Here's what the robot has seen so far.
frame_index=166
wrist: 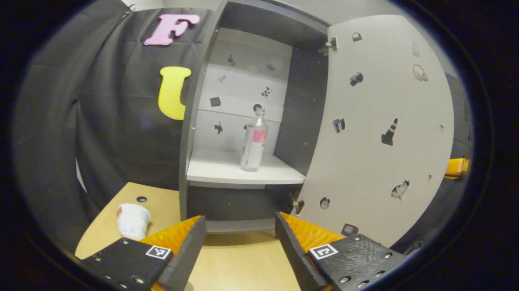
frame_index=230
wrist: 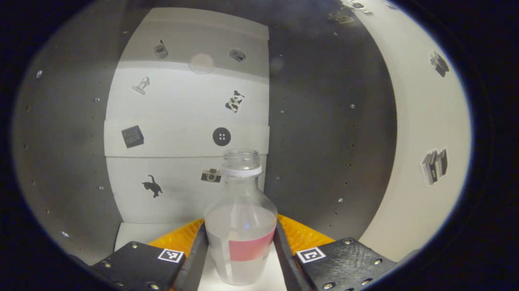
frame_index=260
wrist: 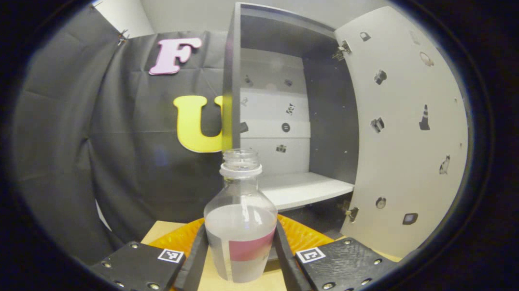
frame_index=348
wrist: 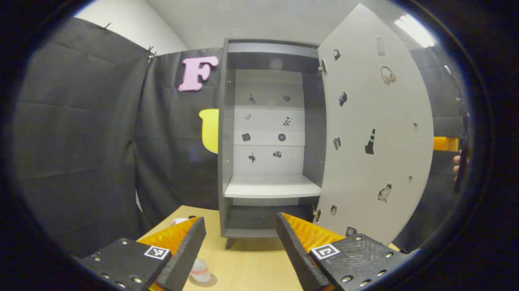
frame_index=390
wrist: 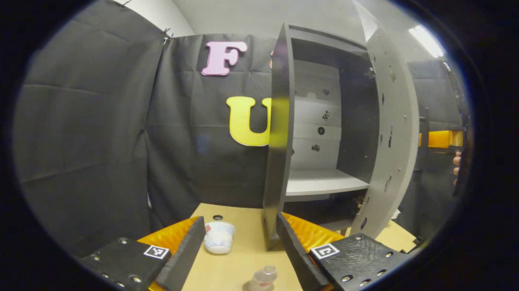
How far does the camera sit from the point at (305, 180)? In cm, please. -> 56.8 cm.
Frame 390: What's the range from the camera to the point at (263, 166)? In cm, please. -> 88.6 cm.
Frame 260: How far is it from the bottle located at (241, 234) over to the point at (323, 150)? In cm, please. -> 55.4 cm.
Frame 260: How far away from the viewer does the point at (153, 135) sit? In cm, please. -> 60.7 cm.
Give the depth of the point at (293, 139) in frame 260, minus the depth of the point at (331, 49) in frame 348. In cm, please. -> 26.2 cm.
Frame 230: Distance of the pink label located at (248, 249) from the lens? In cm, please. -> 9.3 cm.
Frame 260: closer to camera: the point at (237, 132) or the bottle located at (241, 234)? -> The bottle located at (241, 234).
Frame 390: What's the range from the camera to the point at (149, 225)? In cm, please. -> 67.0 cm.
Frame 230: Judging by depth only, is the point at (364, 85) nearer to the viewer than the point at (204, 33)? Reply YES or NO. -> YES.
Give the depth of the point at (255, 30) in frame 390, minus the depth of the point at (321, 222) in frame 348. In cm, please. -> 123.3 cm.
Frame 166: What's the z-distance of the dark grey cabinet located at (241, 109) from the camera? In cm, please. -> 61.7 cm.
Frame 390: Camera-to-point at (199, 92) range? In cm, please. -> 83.5 cm.
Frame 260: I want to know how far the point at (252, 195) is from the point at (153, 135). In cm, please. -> 71.1 cm.
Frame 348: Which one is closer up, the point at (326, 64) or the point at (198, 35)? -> The point at (326, 64).
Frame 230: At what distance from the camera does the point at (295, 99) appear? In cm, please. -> 30.1 cm.
